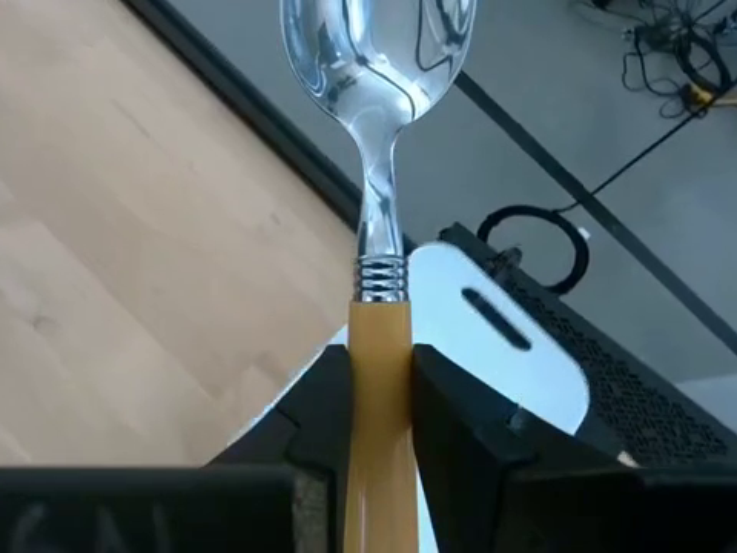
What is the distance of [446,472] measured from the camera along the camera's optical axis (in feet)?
0.259

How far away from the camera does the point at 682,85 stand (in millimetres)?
2123

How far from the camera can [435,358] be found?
9.9cm

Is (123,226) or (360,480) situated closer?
(360,480)

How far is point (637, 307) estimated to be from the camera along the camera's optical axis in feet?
5.427

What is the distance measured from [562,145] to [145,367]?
5.797ft

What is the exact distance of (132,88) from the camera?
1.177 feet

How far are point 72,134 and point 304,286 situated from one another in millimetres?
195

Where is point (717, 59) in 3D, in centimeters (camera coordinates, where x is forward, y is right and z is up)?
(219.1, 145.4, 90.9)

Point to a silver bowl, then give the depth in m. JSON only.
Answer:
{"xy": [375, 45], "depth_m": 0.105}

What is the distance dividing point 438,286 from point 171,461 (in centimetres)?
19.7

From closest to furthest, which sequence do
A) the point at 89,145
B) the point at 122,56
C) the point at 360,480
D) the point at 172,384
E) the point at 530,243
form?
the point at 360,480
the point at 172,384
the point at 89,145
the point at 122,56
the point at 530,243

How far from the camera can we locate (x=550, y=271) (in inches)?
57.19

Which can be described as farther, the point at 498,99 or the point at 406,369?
the point at 498,99

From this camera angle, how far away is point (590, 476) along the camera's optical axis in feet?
0.146

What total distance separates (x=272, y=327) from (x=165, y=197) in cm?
12.0

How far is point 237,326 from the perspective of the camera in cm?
33.0

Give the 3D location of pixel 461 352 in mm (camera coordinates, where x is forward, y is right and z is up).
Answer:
(333, 60, -50)
